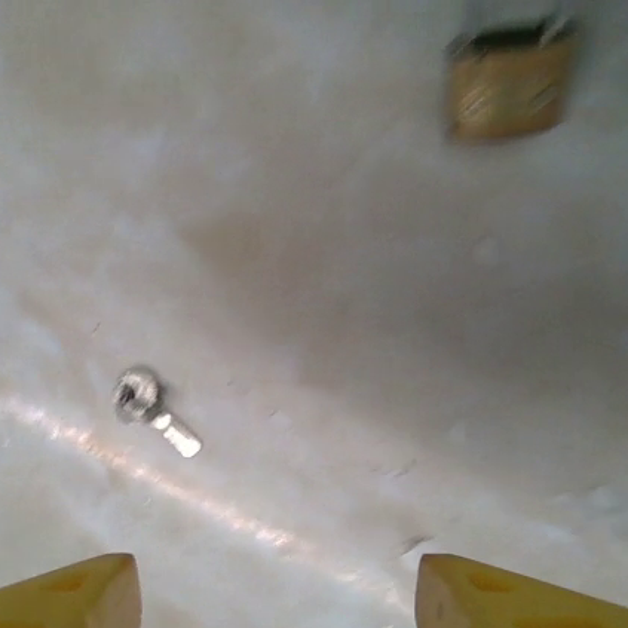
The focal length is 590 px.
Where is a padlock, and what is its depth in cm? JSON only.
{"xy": [509, 67], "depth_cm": 14.5}
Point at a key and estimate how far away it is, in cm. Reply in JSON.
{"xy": [137, 394], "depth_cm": 18.9}
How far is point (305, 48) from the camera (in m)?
0.173
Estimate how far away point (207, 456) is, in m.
0.188
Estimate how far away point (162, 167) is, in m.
0.181
